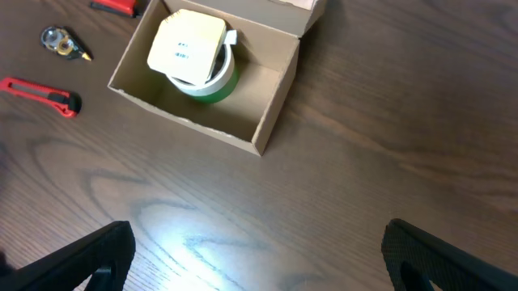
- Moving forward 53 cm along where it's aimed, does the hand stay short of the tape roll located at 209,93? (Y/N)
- N.
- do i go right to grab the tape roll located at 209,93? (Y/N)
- N.
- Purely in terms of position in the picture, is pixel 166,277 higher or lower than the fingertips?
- Lower.
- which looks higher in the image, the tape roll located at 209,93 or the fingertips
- The tape roll located at 209,93.
